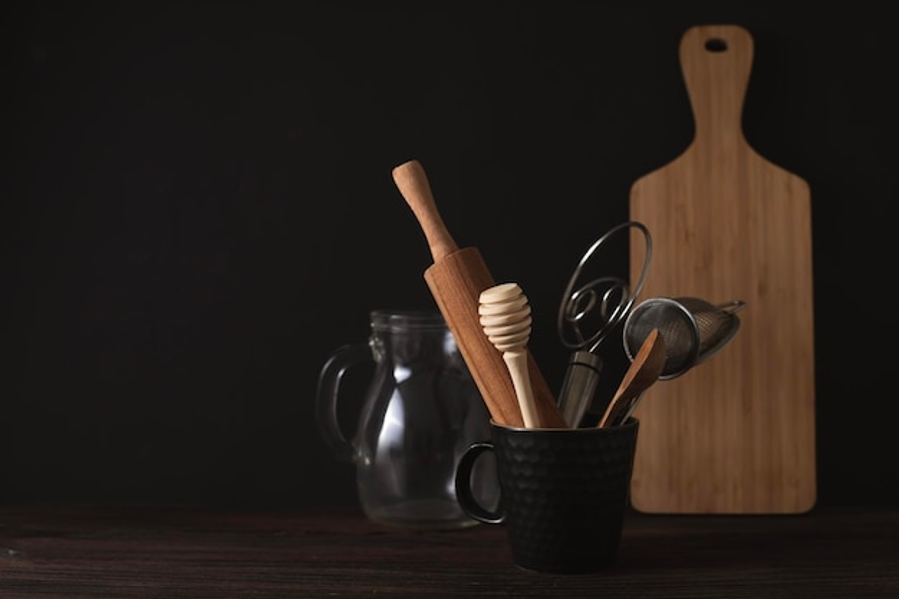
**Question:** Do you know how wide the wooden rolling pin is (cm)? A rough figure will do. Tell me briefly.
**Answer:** Roughly 4 cm.

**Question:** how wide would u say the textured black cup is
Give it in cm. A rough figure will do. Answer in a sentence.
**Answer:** It's about 12 cm across.

